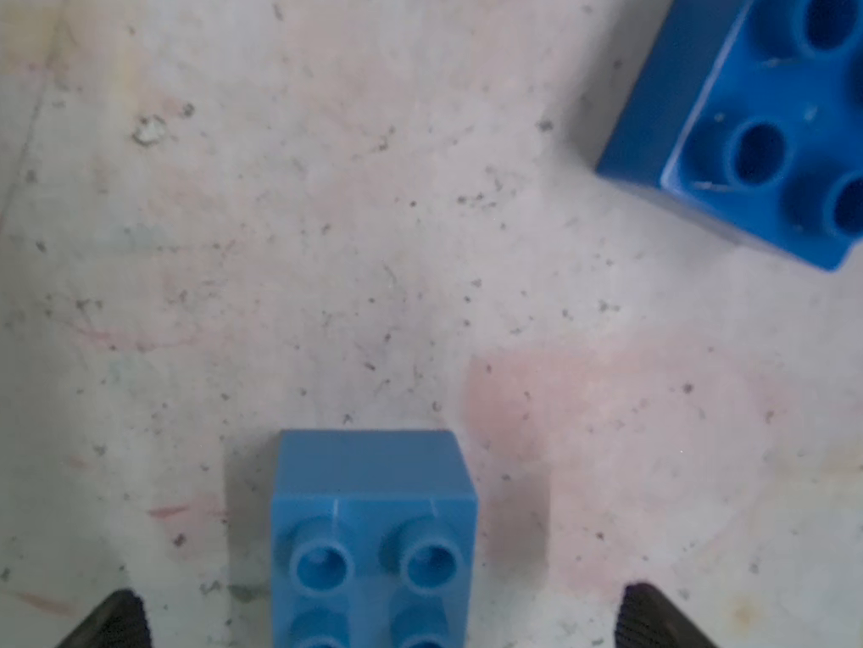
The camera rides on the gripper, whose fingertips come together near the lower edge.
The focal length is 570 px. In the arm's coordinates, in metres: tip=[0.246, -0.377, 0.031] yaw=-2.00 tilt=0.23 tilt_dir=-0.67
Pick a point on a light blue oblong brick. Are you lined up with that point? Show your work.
Light blue oblong brick: pixel (373, 639)
Spot straight below the gripper: (384, 622)
Error right in the picture ≈ -0.002 m
Error up in the picture ≈ 0.001 m
Picture right, in the arm's axes = (cos(yaw), sin(yaw)) = (cos(-2.00), sin(-2.00)) = (-0.416, -0.909)
Picture up, in the arm's axes = (-sin(yaw), cos(yaw)) = (0.909, -0.416)
Move = error right × picture right + error up × picture up = -0.002 × (-0.416, -0.909) + 0.001 × (0.909, -0.416) = (0.002, 0.001) m
New position = tip + move = (0.246, -0.377) + (0.002, 0.001) = (0.248, -0.376) m
Length of the move = √(0.002² + 0.001²) = 0.002 m
Lined up (within 0.02 m)? 0.002 < 0.02, so yes
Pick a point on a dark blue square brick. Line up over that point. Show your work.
Dark blue square brick: pixel (787, 102)
Spot straight below the gripper: (384, 622)
Error right in the picture ≈ 0.054 m
Error up in the picture ≈ 0.077 m
Picture right, in the arm's axes = (cos(yaw), sin(yaw)) = (cos(-2.00), sin(-2.00)) = (-0.416, -0.909)
Picture up, in the arm's axes = (-sin(yaw), cos(yaw)) = (0.909, -0.416)
Move = error right × picture right + error up × picture up = 0.054 × (-0.416, -0.909) + 0.077 × (0.909, -0.416) = (0.048, -0.081) m
New position = tip + move = (0.246, -0.377) + (0.048, -0.081) = (0.294, -0.458) m
Length of the move = √(0.048² + (-0.081)²) = 0.094 m
Lined up before moving (within 0.02 m)? 0.094 ≥ 0.02, so no
